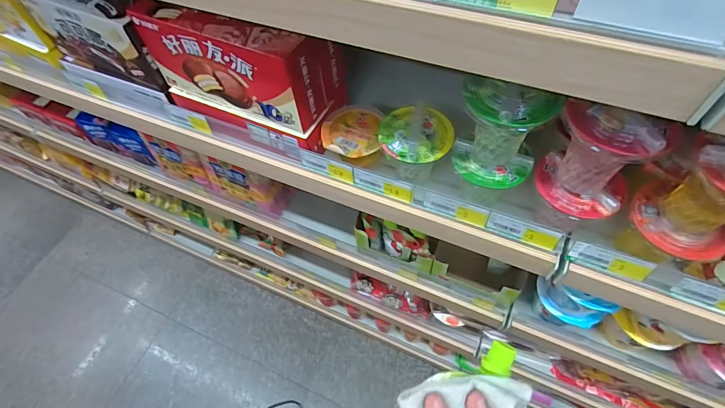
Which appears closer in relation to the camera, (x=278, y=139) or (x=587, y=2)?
(x=587, y=2)

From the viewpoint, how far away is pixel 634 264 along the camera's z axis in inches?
16.28

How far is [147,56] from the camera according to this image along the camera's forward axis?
20.99 inches

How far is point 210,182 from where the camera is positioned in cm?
78.0

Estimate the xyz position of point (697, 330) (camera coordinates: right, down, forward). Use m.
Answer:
(0.398, 0.150, 0.460)

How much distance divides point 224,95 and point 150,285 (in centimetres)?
120.5

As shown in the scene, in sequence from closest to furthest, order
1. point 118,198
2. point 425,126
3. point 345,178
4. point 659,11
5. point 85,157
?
point 659,11, point 425,126, point 345,178, point 85,157, point 118,198

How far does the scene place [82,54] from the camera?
601 millimetres

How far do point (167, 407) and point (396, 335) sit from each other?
0.786m

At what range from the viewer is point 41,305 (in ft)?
4.660

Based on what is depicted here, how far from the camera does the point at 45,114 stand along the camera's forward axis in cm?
90.9

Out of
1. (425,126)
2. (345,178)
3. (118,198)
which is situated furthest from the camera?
(118,198)

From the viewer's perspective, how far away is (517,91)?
0.355 m

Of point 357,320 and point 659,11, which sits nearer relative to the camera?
point 659,11

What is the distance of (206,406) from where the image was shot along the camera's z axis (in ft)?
4.156

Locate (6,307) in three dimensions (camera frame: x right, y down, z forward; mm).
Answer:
(-1299, 377, 1412)

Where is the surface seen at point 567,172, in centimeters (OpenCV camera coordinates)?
(20.3, -3.1, 38.3)

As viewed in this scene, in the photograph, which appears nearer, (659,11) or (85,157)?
(659,11)

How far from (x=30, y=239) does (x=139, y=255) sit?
0.473 metres

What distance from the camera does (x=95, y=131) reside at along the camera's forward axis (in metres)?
0.836

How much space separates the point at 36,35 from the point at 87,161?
0.607 meters

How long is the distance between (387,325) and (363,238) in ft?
1.914

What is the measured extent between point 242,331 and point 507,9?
136.3cm
